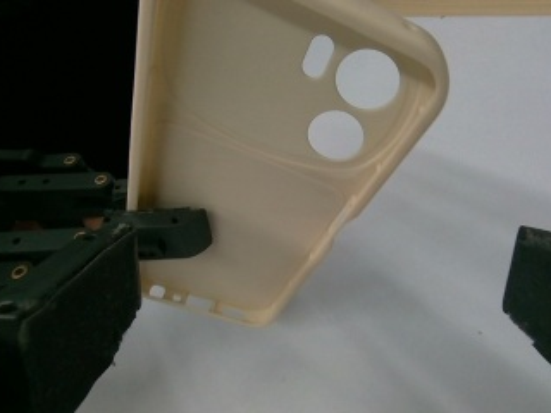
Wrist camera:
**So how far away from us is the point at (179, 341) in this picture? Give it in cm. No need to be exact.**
27 centimetres

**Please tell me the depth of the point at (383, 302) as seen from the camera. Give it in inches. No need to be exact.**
8 inches

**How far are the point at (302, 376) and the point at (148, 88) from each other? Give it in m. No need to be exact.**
0.17 metres

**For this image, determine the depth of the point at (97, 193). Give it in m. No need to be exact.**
0.16 metres

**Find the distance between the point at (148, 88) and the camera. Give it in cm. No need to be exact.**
12 centimetres

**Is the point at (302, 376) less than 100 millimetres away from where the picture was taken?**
no

